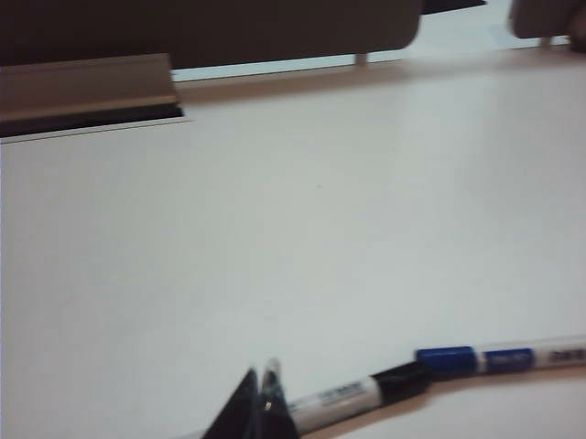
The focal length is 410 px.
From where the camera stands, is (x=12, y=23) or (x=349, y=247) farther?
(x=12, y=23)

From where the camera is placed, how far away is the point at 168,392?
226mm

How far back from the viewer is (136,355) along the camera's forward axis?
9.66 inches

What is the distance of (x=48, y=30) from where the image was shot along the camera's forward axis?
529 millimetres

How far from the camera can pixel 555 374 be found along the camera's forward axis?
0.234 metres

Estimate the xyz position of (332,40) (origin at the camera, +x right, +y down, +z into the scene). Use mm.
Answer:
(51, -289, 669)

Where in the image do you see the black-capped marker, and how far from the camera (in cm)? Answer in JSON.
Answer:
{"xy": [352, 398], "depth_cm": 21.0}

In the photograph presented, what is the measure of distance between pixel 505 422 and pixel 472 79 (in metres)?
0.579

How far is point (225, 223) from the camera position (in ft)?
1.154

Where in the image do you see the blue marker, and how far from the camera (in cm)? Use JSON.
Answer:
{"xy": [499, 359], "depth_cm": 22.8}

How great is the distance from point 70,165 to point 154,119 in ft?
0.439

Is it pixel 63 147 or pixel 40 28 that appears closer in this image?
pixel 63 147

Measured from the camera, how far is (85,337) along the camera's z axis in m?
0.256

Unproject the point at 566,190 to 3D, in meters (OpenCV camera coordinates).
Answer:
(0.250, -0.028, 0.394)

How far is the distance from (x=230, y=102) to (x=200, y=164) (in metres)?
0.180

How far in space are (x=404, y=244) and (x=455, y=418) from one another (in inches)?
5.57

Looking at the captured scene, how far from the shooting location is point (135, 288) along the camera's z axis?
0.289m

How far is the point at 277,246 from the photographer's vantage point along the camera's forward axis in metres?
0.326

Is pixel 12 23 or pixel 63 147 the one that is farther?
pixel 12 23
